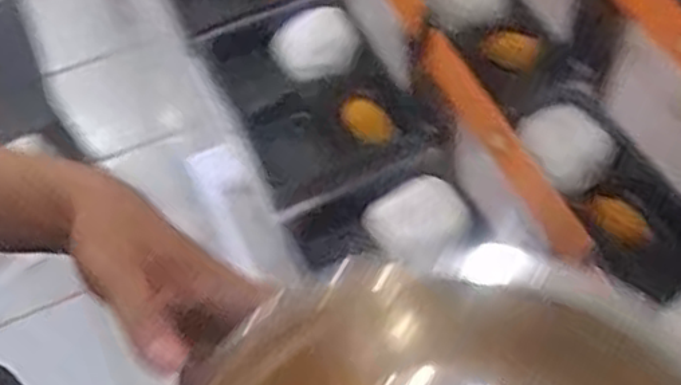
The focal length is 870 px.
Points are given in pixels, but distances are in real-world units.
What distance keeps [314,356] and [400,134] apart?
0.499 m

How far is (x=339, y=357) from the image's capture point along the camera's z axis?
39.0 cm

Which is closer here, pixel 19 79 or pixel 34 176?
pixel 34 176

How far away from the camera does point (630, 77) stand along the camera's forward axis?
2.569ft

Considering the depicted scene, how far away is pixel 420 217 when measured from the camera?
0.826m

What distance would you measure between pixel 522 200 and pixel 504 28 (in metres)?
0.247

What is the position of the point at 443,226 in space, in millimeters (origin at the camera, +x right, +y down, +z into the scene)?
(97, 32, 817)

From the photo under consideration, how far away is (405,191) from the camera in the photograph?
0.833 m

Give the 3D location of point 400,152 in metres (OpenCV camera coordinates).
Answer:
(0.059, -0.040, 0.863)

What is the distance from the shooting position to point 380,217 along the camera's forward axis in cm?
84.1

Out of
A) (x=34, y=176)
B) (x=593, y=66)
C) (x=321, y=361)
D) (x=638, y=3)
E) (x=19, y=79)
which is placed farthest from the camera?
(x=19, y=79)

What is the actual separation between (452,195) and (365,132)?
125 mm

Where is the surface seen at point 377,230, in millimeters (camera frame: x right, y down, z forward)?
(36, 37, 846)

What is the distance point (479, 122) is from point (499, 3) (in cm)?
34.9

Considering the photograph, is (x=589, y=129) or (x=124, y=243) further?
(x=589, y=129)

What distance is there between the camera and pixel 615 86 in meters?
0.809

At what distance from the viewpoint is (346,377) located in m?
0.394

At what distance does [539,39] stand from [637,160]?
0.569 feet

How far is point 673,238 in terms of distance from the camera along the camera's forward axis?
0.793m

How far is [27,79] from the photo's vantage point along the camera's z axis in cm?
127.9

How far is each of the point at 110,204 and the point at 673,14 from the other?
19.72 inches

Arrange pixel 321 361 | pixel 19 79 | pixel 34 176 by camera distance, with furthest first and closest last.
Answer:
pixel 19 79 → pixel 34 176 → pixel 321 361
